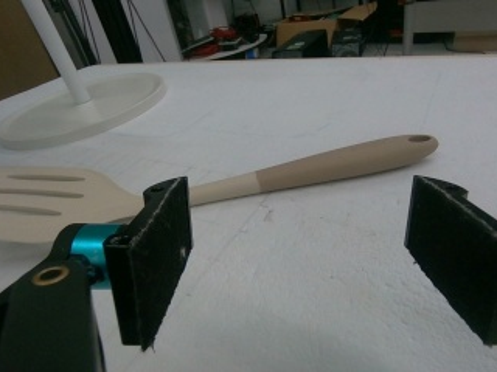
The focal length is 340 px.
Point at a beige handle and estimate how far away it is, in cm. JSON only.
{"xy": [379, 155], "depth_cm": 20.8}
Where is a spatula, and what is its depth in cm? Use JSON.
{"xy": [13, 205], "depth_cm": 19.9}
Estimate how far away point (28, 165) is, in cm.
33.0
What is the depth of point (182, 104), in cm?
39.1
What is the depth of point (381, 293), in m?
0.146
